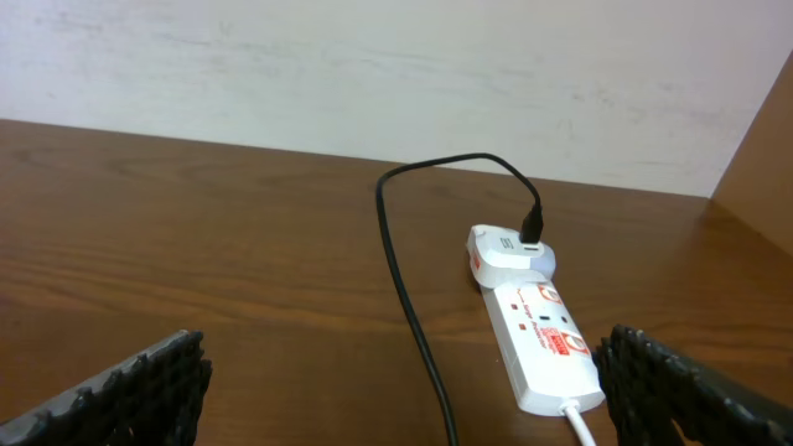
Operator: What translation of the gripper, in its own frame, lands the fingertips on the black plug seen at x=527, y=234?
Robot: right: 12.3 cm, then down: 9.6 cm, then forward: 26.5 cm
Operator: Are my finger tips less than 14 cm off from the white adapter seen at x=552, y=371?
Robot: nope
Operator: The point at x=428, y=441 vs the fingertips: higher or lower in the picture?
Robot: lower
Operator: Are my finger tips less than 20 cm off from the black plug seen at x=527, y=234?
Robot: nope
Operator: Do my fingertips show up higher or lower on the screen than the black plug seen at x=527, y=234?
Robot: lower
